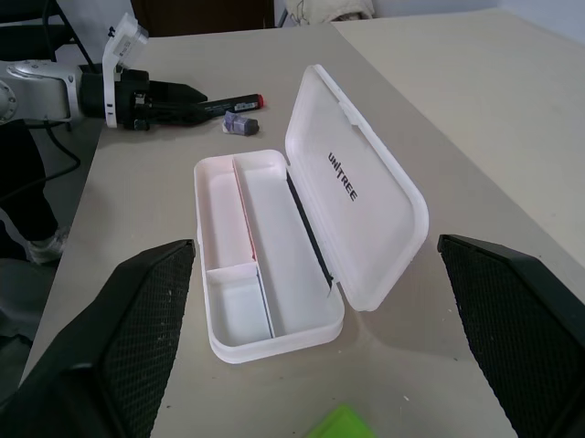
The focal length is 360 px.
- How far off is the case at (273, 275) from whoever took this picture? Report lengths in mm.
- 259 millimeters
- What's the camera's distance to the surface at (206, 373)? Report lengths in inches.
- 8.3 inches
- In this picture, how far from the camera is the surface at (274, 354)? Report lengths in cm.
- 21.3 centimeters
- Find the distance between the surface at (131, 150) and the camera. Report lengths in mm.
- 376 millimeters
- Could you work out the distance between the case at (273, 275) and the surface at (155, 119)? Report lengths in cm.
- 24.5 centimeters
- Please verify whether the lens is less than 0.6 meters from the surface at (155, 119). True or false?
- True
